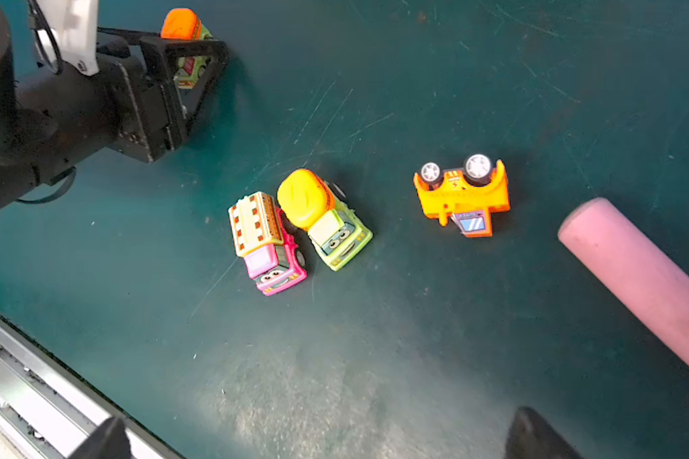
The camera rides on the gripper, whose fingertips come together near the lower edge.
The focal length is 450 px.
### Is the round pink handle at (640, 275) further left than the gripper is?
No

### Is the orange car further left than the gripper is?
No

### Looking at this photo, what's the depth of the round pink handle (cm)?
17.9 cm

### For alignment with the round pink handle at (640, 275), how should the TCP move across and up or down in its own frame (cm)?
13.5 cm right, 2.5 cm down

